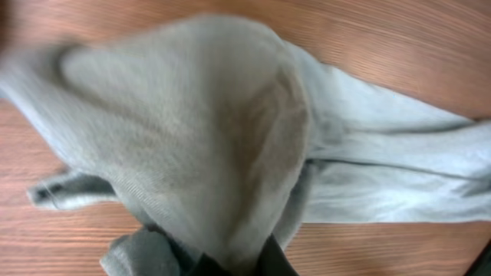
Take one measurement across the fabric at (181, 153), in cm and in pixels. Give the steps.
Physical span ≈ 38.6 cm
Endpoints: (46, 180), (427, 104)
Span in the image = √((427 − 46)² + (180 − 104)²) = 389 px
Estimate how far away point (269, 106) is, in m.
0.220
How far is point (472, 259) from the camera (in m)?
0.517
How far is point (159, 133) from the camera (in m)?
0.206
